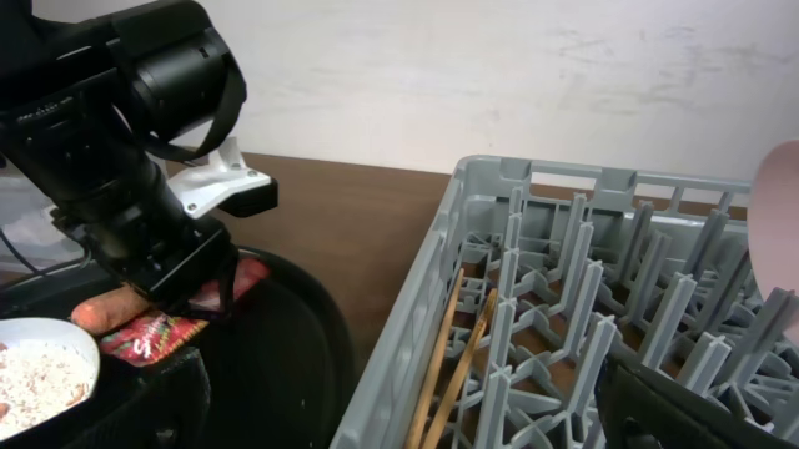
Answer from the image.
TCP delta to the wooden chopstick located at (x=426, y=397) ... Right by 0.7 in, then down by 5.4 in, then forward by 4.6 in
